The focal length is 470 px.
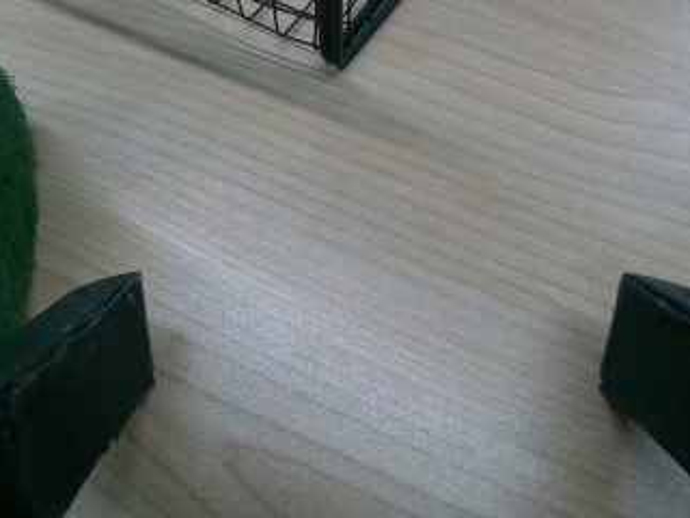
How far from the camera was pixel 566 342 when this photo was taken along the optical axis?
100 millimetres

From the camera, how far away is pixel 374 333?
101mm

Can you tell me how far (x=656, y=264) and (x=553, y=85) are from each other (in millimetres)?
58

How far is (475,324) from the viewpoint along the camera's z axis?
102 millimetres

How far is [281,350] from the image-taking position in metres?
0.099

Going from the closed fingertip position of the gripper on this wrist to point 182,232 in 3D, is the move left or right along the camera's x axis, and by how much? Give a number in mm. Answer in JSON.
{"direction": "left", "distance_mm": 45}

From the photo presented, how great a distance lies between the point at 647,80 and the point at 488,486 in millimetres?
120

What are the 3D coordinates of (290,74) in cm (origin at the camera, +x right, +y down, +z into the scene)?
(-1.6, -5.3, 13.4)

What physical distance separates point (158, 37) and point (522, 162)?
0.371 feet

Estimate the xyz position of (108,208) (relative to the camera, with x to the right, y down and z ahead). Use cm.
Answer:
(-5.8, -1.2, 11.4)

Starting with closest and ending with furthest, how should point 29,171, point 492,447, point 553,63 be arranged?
point 492,447 < point 29,171 < point 553,63

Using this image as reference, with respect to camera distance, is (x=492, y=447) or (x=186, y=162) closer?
(x=492, y=447)

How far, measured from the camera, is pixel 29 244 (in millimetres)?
105

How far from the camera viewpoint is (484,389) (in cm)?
9.6

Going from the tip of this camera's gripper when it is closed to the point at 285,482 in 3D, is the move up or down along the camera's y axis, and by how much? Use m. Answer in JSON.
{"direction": "down", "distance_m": 0.036}

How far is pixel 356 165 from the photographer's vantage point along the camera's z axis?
120mm

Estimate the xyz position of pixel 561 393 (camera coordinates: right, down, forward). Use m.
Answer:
(0.044, 0.027, 0.096)

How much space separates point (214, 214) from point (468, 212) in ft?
0.202

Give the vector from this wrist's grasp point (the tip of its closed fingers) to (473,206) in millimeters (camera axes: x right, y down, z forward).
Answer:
(25, -19, 2)

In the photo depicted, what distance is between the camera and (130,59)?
0.449 feet

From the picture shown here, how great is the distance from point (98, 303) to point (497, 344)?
7.6 centimetres

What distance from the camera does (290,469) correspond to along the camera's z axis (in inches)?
3.49

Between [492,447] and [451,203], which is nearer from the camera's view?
[492,447]

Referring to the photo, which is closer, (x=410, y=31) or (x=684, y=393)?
(x=684, y=393)

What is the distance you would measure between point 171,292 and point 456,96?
0.301 feet

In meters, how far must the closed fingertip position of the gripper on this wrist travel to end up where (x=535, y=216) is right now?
0.043

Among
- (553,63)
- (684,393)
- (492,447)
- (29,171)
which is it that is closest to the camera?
(684,393)
